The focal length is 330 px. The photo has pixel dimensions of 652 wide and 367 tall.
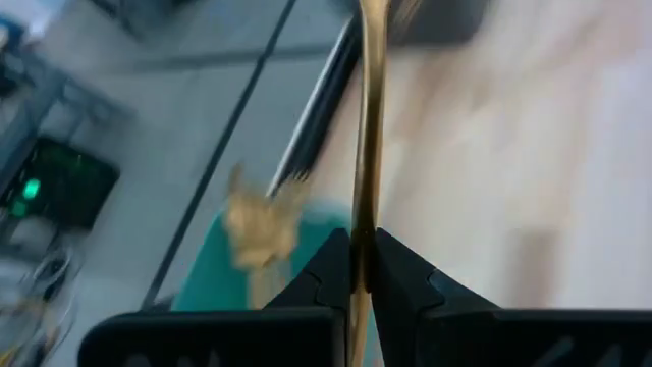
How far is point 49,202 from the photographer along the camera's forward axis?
80.12 inches

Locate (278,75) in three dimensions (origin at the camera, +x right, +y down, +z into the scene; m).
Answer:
(-0.292, -0.640, 1.908)

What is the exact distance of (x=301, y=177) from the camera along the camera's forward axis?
347mm

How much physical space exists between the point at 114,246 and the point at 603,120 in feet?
7.66

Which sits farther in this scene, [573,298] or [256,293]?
[256,293]

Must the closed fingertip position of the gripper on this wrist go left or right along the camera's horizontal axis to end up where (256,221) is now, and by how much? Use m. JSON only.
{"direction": "left", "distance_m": 0.063}

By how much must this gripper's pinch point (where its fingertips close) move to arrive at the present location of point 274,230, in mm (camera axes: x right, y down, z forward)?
(-49, 13, 129)

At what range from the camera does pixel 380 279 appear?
3.19 inches

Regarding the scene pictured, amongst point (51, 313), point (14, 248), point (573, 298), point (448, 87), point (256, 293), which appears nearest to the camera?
point (573, 298)

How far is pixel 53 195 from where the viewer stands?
2045mm

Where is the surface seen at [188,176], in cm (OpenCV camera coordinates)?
(-81.4, -5.7, 191.4)

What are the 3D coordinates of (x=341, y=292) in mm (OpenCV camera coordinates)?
(3, 21, 65)

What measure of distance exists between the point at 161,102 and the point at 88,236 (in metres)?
1.05

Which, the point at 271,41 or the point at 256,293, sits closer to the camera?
the point at 256,293

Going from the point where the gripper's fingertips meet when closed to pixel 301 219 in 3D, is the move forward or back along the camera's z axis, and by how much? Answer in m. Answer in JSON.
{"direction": "forward", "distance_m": 0.139}

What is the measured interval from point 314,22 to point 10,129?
2016 millimetres

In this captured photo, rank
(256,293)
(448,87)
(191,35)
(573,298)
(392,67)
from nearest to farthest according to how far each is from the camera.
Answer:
1. (573,298)
2. (256,293)
3. (448,87)
4. (392,67)
5. (191,35)

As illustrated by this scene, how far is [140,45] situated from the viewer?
311.5 cm

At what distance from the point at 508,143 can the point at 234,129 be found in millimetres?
1788

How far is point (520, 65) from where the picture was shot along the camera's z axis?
288 mm

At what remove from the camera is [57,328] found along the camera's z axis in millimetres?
1907

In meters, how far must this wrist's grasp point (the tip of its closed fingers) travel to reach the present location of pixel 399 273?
0.04

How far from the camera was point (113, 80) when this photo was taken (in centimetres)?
304.8

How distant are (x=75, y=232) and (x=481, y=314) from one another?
284.3 centimetres

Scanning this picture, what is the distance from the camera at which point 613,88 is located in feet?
0.81

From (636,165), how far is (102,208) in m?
2.67
